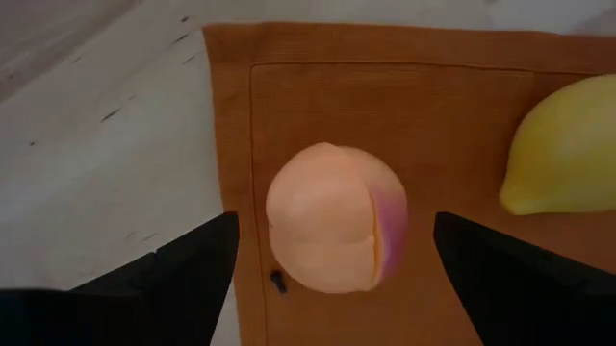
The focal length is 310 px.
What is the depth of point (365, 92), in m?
0.12
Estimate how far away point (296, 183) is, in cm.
9.5
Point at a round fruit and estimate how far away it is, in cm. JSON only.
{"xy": [335, 231], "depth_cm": 9.3}
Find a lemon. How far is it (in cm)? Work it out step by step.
Position in the image: (566, 149)
Edge pixels: (557, 90), (557, 212)
Size in pixels = 212 - 90 = 122 px
True size ≈ 4.2 cm
Depth = focal length · true size / size in pixels = 310 · 4.2 / 122 = 10.7 cm
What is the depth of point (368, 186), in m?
0.09
